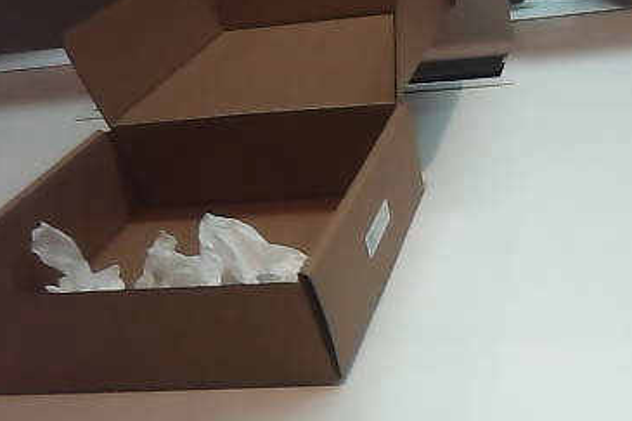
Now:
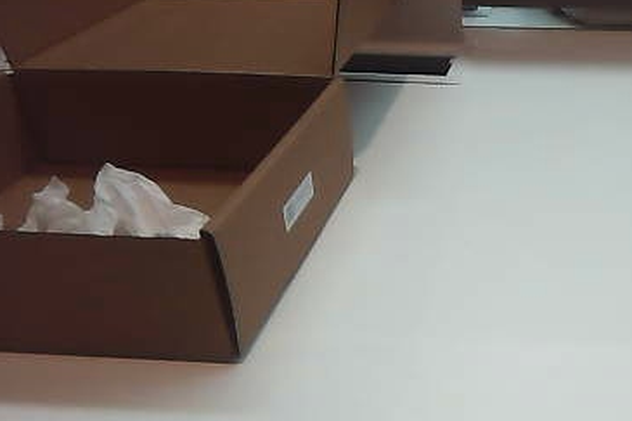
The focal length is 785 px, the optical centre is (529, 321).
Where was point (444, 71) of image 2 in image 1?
[498, 72]
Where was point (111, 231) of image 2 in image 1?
[219, 277]
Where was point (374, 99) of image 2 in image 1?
[436, 109]
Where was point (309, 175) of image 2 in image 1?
[384, 202]
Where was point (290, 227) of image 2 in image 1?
[372, 254]
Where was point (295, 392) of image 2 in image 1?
[393, 409]
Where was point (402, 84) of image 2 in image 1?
[460, 90]
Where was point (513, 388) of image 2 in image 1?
[590, 390]
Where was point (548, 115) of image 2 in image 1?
[602, 106]
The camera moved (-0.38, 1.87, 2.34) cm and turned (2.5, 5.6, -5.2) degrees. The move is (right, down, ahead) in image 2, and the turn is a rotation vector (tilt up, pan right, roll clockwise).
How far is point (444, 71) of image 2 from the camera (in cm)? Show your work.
In image 1: (498, 72)
Lens distortion: small
Without the rotation = (498, 72) rotated by (-2.5, -5.6, 5.2) degrees = (443, 102)
Parallax in y = 102 − 71 = 31 px
Pixels from centre = 102 − 321 = -219 px
Depth = (focal length × move down − pixels from centre × move ahead) / parallax = (785 × 1.87 − (-219) × 2.34) / 31 = (1467.95 − (-512.46)) / 31 = 1980.41 / 31 = 63.9 cm
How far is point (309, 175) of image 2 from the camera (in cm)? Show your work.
In image 1: (384, 202)
Lens distortion: small
Without the rotation = (384, 202) rotated by (-2.5, -5.6, 5.2) degrees = (314, 218)
Parallax in y = 218 − 175 = 43 px
Pixels from centre = 218 − 321 = -103 px
Depth = (focal length × move down − pixels from centre × move ahead) / parallax = (785 × 1.87 − (-103) × 2.34) / 43 = (1467.95 − (-241.02)) / 43 = 1708.97 / 43 = 39.7 cm
